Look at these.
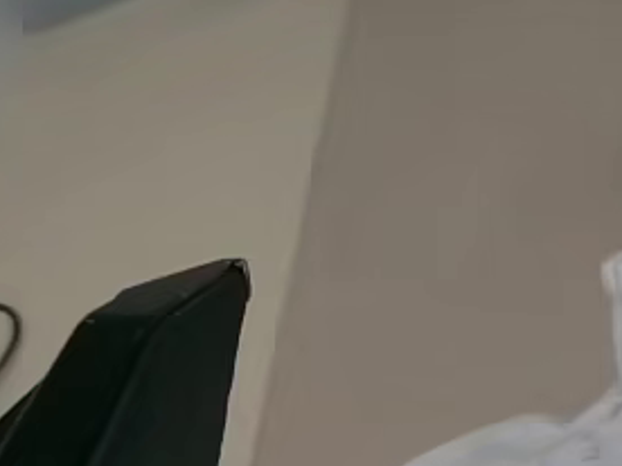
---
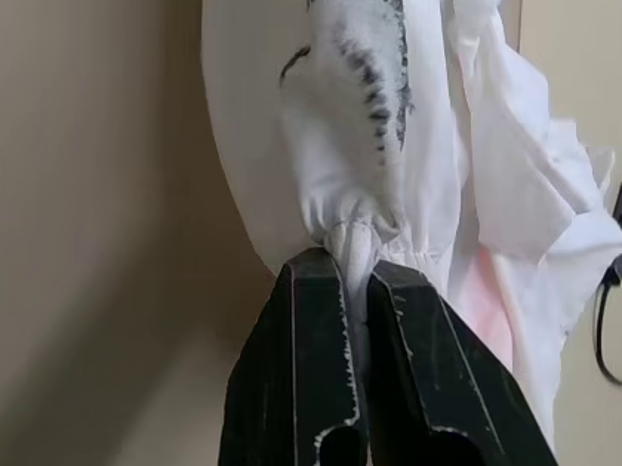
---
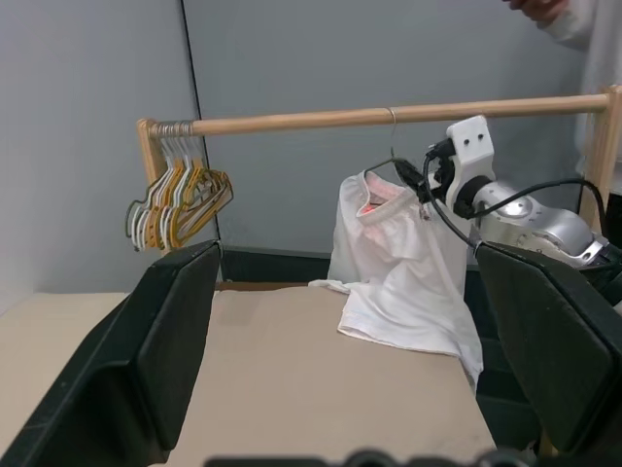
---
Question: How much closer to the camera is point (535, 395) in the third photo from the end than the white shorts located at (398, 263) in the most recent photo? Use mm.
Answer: 340 mm

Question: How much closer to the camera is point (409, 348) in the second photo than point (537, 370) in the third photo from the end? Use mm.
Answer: 249 mm

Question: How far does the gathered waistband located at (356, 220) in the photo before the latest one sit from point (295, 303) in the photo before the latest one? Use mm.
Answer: 19 mm

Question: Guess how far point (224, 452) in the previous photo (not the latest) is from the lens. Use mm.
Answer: 60 mm

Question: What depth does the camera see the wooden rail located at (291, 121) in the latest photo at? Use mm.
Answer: 657 mm

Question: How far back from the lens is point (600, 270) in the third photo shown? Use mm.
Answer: 334 mm

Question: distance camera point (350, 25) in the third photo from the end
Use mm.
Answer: 566 mm

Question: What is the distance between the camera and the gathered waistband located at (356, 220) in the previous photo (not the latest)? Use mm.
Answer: 85 mm

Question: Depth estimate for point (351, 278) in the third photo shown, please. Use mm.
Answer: 729 mm

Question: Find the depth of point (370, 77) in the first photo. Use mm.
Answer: 514 mm

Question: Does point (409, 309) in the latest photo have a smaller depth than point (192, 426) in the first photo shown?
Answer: no

